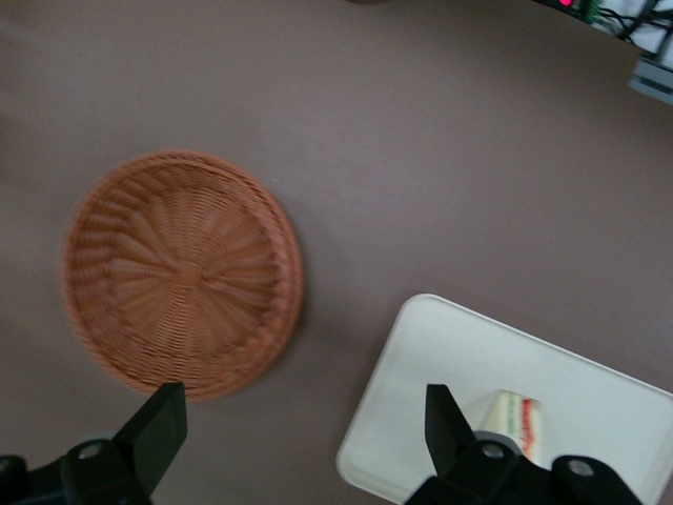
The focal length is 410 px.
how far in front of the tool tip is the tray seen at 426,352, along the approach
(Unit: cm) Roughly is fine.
33 centimetres
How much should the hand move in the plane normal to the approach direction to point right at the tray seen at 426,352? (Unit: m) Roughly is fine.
right by 0.12 metres, then down by 0.12 metres
